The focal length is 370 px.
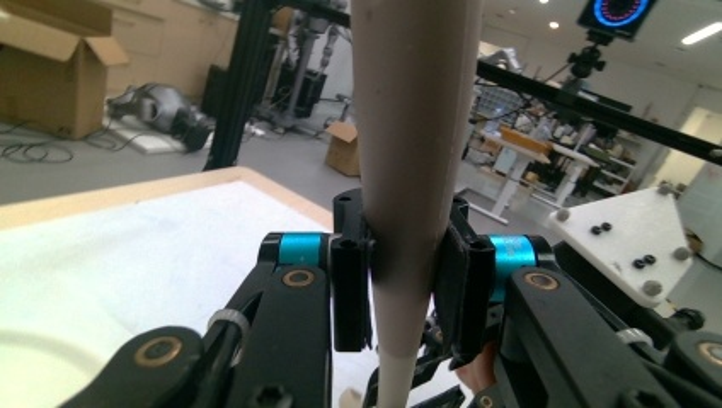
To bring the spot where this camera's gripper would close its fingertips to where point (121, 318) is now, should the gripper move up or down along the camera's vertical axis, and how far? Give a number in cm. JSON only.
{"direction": "down", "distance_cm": 8.9}

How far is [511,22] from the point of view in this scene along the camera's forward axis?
4.22 metres

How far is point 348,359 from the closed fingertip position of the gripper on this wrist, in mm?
285

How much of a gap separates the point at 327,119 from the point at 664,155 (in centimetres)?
416.6

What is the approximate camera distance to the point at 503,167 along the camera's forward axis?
4645 mm

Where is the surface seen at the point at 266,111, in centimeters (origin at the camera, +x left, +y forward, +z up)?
(94.2, 367.5, 92.6)

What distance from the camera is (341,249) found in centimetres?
7.9

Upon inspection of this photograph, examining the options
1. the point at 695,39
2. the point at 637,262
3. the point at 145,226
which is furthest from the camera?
the point at 695,39

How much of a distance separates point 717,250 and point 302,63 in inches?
198.65

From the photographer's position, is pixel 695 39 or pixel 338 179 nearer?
pixel 338 179

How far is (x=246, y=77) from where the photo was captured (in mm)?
1346

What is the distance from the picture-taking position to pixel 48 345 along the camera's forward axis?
255 mm

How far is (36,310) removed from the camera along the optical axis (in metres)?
0.29

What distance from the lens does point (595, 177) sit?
4848 millimetres

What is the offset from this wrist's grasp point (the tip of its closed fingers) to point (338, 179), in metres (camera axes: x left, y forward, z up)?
(0.198, 2.889, 0.209)

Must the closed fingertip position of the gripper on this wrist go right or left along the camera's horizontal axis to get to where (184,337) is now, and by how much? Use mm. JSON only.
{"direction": "left", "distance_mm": 37}

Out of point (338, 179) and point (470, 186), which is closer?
point (338, 179)

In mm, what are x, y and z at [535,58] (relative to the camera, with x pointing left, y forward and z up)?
(-2007, 4231, 1680)

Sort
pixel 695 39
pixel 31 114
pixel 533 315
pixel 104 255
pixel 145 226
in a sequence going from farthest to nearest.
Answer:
1. pixel 695 39
2. pixel 31 114
3. pixel 145 226
4. pixel 104 255
5. pixel 533 315

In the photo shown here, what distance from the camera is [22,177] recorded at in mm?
1490

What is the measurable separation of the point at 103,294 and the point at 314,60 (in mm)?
4335

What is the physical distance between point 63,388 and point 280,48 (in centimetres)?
403.6

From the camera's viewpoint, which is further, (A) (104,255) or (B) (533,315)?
(A) (104,255)

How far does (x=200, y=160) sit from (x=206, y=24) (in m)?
1.49

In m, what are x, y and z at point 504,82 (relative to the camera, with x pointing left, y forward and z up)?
(-0.403, 1.034, 0.343)

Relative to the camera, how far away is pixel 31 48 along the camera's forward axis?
1.68m

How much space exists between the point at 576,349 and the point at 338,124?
3190 millimetres
